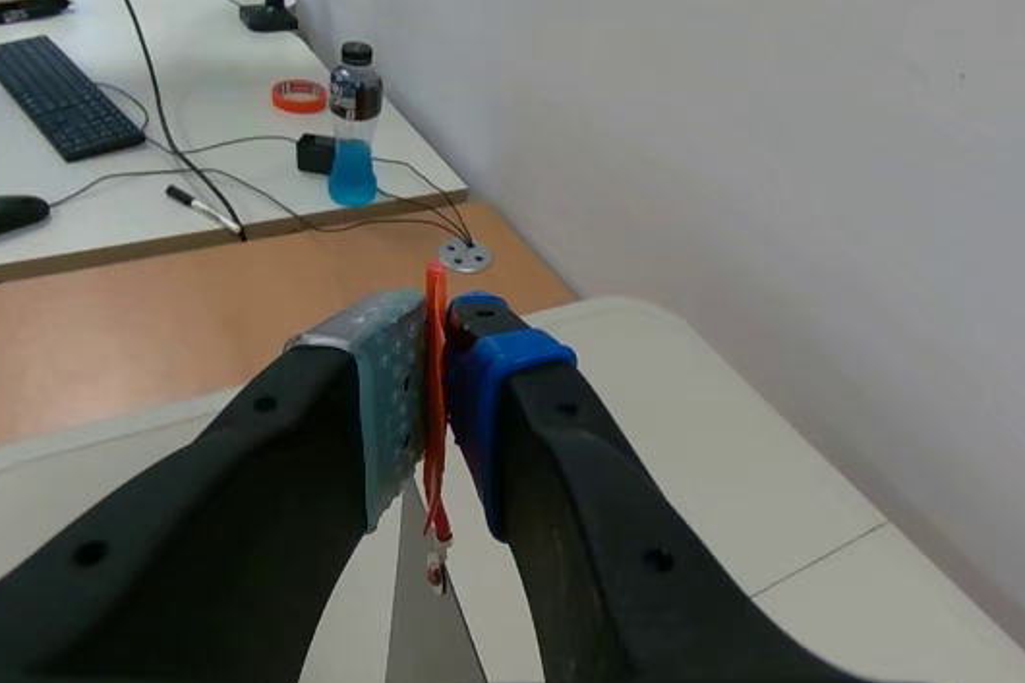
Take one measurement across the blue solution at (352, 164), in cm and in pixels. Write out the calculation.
Actual span ~ 9.2 cm
Opposite edges: (352, 140), (352, 206)
Span in the image = 206 - 140 = 66 px
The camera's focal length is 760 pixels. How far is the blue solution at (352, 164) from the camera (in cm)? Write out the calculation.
Depth = focal length * actual span / span in the image = 760 * 9.2 / 66 = 105.9 cm
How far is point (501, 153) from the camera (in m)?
1.085
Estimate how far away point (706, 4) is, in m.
0.717
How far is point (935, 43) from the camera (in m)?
0.549
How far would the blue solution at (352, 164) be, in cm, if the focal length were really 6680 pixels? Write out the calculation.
Depth = focal length * actual span / span in the image = 6680 * 9.2 / 66 = 931.2 cm
